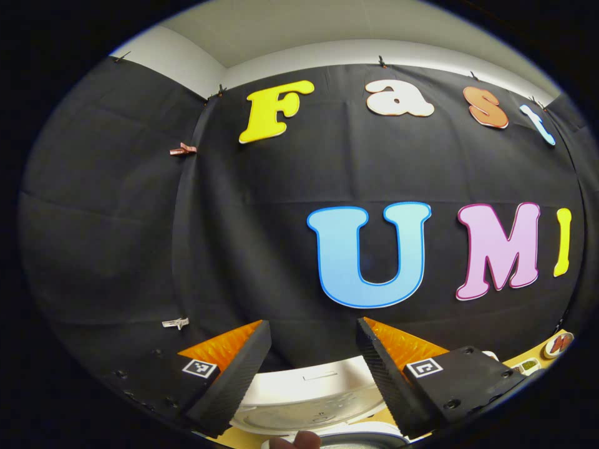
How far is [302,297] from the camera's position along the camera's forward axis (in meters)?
0.52

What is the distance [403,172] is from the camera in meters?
0.47

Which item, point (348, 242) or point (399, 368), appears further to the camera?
point (348, 242)

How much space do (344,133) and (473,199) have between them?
1.432 feet

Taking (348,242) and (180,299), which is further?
(180,299)

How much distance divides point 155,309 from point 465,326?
0.98m

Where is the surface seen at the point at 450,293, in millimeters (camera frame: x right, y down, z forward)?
(397, 207, 389)

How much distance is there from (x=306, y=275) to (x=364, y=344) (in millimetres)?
416

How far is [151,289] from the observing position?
0.51m

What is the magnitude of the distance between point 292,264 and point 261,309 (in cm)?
19.4

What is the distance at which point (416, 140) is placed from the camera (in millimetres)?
463

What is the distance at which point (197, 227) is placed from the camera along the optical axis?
0.65m

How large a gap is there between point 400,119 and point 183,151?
797 millimetres

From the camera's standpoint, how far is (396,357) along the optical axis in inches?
2.92

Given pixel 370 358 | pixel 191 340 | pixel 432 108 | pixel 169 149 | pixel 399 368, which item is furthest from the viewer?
pixel 169 149

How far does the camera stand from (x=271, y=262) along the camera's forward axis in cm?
55.5

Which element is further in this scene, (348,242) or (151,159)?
(151,159)

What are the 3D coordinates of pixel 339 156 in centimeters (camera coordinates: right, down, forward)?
(11.2, -22.0, 53.1)

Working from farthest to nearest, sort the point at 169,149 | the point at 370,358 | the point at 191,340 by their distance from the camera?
the point at 169,149
the point at 191,340
the point at 370,358

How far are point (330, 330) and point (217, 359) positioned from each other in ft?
1.61

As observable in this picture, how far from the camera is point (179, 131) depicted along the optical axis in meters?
0.65

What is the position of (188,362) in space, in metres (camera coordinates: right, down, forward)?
(-0.058, 0.077, 0.065)

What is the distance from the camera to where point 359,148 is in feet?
1.69
